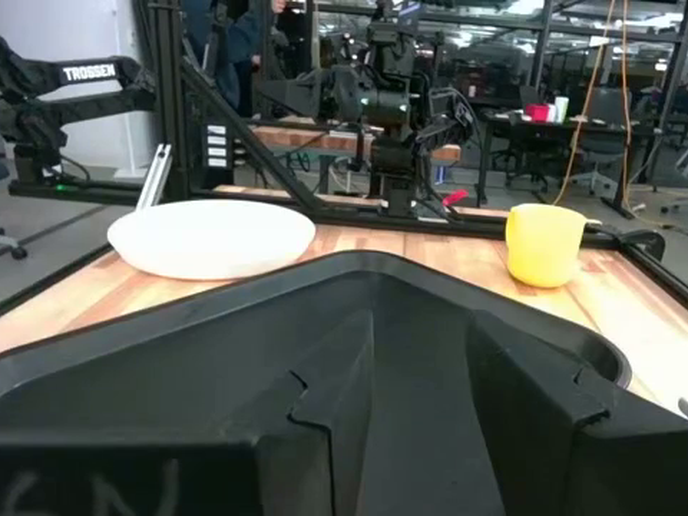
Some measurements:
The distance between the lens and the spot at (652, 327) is 486 millimeters.
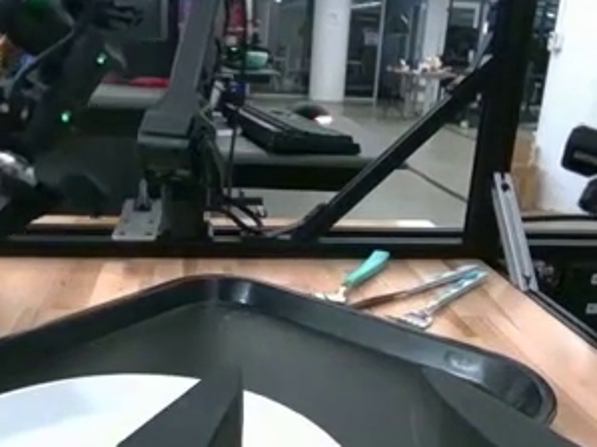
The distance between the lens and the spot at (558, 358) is 553 millimeters.
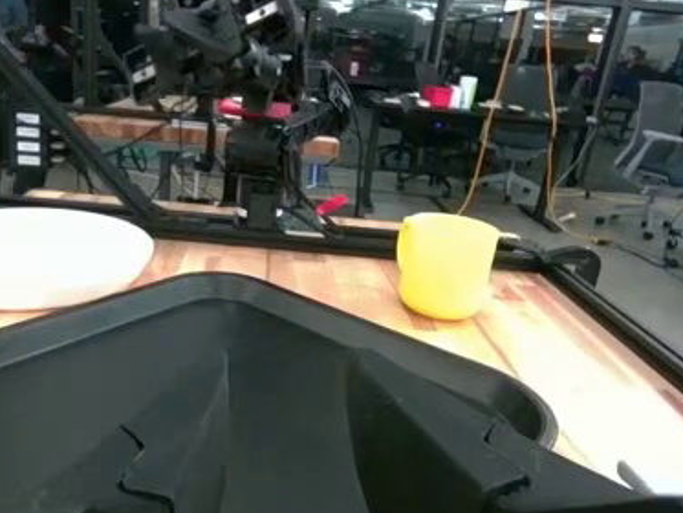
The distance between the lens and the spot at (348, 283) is 680 millimeters.
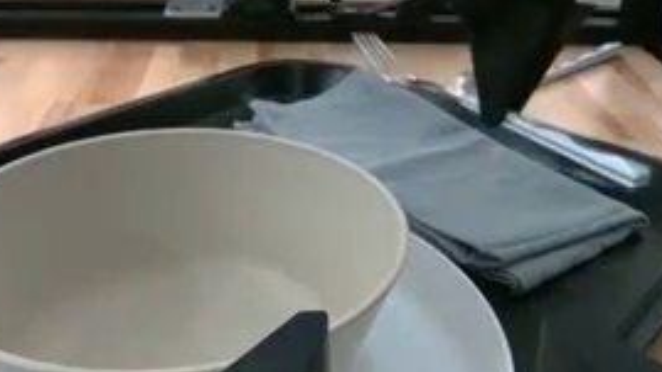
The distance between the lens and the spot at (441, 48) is 742 millimeters.
